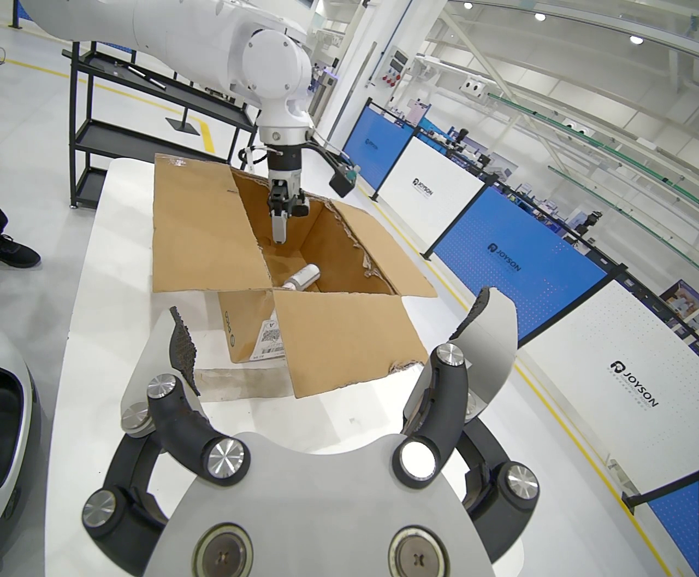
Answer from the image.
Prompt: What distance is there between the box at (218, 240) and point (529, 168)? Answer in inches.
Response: About 260.4 in apart.

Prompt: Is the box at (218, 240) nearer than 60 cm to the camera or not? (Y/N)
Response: Y

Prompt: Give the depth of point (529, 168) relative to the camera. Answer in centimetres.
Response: I'd say 494.0 cm.

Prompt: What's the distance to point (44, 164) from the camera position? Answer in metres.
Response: About 1.516 m from the camera.

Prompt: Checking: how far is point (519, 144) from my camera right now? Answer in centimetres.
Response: Point (519, 144) sits about 508.9 cm away.

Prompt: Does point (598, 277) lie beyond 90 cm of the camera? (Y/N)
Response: Y

